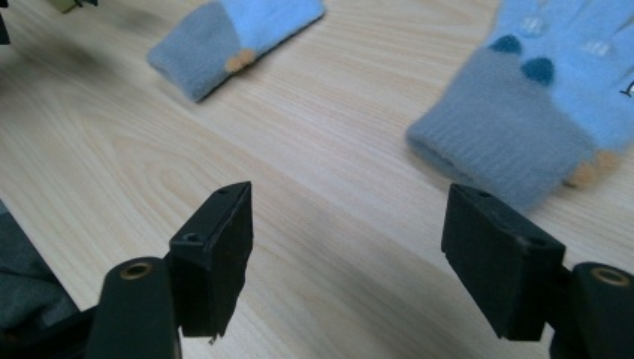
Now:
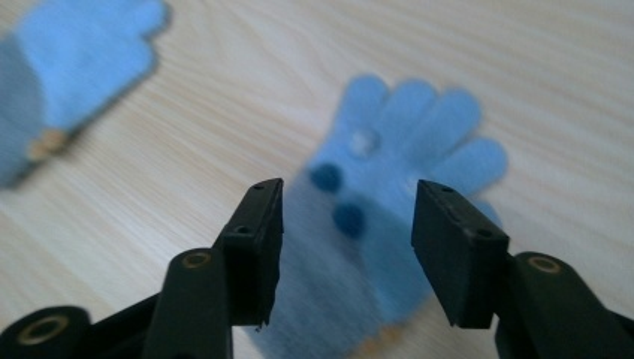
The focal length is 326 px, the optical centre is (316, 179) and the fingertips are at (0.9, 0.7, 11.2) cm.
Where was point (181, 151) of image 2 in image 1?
[352, 64]
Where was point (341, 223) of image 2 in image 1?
[531, 72]
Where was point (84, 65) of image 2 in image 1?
[269, 12]
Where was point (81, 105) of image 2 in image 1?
[268, 35]
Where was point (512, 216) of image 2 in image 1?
out of view
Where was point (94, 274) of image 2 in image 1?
[275, 155]
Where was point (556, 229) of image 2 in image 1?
out of view
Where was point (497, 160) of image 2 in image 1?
out of view
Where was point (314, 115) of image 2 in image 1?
[472, 28]
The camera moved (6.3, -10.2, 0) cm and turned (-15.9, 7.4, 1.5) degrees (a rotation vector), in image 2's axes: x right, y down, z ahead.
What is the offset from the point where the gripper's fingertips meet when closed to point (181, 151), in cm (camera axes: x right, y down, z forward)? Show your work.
Match in image 1: (352, 64)
Lens distortion: small
Without the rotation = (352, 64) rotated by (15.9, -7.4, -1.5) degrees = (307, -52)
Shift in y = -52 - 151 = -203 px
Pixels from centre = -52 - 179 = -231 px
Depth = (focal length × move down - pixels from centre × move ahead) / shift = (326 × (-10.2) - (-231) × 0) / (-203) = (-3325.2 - 0) / (-203) = -3325.2 / (-203) = 16.4 cm
Right of the camera = (x - centre x) × depth / focal length = (181 - 316) × 16.4 / 326 = -6.8 cm
Down from the camera = (y - centre y) × depth / focal length = (151 - 179) × 16.4 / 326 = -1.4 cm
From the fingertips = (right, down, depth) - fingertips = (-6.8, -1.4, 16.4) - (0.9, 0.7, 11.2) = (-7.7, -2.1, 5.2) cm
Between the fingers? no
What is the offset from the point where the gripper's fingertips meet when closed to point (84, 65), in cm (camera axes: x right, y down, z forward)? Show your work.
Match in image 1: (269, 12)
Lens distortion: small
Without the rotation = (269, 12) rotated by (15.9, -7.4, -1.5) degrees = (202, -132)
Shift in y = -132 - 65 = -197 px
Pixels from centre = -132 - 179 = -311 px
Depth = (focal length × move down - pixels from centre × move ahead) / shift = (326 × (-10.2) - (-311) × 0) / (-197) = (-3325.2 - 0) / (-197) = -3325.2 / (-197) = 16.9 cm
Right of the camera ≈ -12.2 cm
Down from the camera ≈ -6.0 cm
From the fingertips = (right, down, depth) - fingertips = (-12.2, -6.0, 16.9) - (0.9, 0.7, 11.2) = (-13.1, -6.7, 5.7) cm
Between the fingers? no
